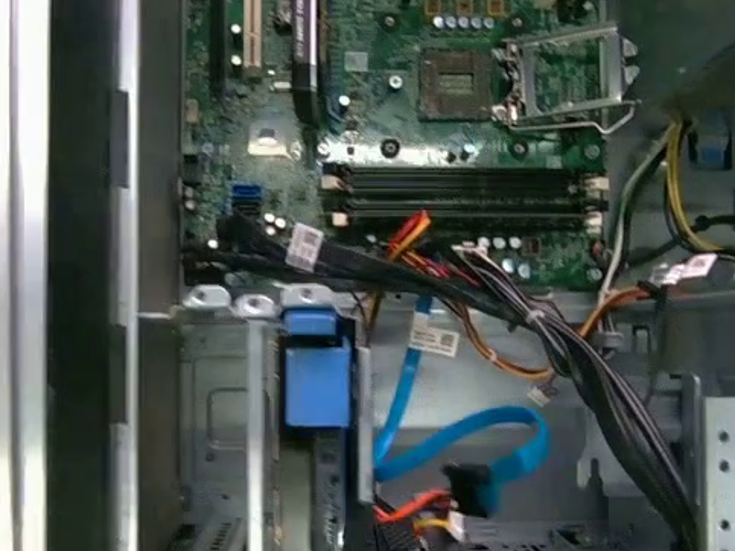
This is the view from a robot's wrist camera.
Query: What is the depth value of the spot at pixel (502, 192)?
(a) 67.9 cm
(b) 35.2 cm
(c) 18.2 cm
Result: b
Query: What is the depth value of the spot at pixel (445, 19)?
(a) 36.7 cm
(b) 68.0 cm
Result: a
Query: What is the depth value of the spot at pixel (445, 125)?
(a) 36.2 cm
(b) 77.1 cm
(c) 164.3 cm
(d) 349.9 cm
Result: a
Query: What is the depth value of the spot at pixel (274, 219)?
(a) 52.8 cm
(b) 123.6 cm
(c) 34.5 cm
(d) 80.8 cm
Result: c
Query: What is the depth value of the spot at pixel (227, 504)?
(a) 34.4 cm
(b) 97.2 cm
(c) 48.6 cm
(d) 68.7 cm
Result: a
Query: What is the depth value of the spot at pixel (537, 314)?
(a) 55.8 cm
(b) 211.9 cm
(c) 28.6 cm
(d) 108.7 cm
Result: c
